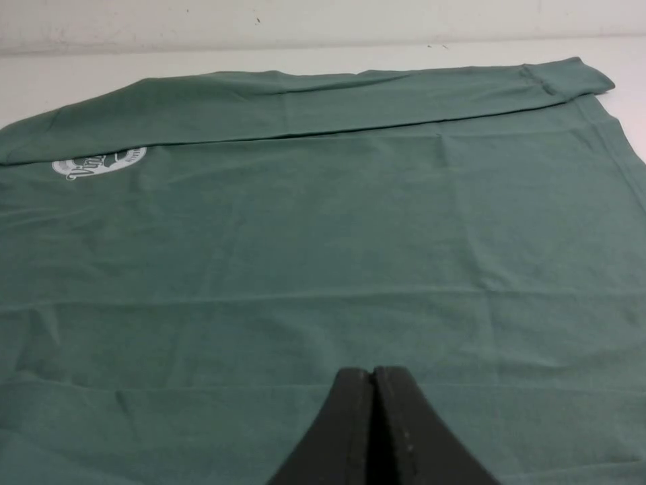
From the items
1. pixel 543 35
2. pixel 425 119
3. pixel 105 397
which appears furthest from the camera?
pixel 543 35

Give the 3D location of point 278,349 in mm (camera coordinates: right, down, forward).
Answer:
(-24, 58, 332)

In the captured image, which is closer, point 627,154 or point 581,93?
point 627,154

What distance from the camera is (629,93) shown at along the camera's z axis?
0.585 meters

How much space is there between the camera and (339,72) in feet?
2.282

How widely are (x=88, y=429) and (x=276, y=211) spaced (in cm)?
20.2

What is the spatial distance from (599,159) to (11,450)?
0.444m

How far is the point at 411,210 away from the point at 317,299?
0.386 feet

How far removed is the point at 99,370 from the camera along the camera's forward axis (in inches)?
12.99

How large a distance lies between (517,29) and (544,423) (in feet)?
1.959

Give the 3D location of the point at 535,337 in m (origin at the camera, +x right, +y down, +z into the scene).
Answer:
(0.114, 0.051, 0.322)

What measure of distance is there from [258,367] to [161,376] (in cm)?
5.0

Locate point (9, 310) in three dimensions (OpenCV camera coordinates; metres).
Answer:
(-0.185, 0.041, 0.372)

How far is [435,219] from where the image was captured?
0.427 meters

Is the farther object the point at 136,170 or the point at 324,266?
the point at 136,170

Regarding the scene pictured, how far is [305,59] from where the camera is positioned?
740 millimetres

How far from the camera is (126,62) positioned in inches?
30.46

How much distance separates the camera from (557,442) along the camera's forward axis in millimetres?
267

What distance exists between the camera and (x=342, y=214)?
1.444 feet

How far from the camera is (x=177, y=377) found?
1.054 ft

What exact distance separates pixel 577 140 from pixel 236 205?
0.291m

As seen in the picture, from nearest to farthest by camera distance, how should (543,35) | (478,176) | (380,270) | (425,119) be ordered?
(380,270), (478,176), (425,119), (543,35)

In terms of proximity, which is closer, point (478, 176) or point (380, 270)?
point (380, 270)
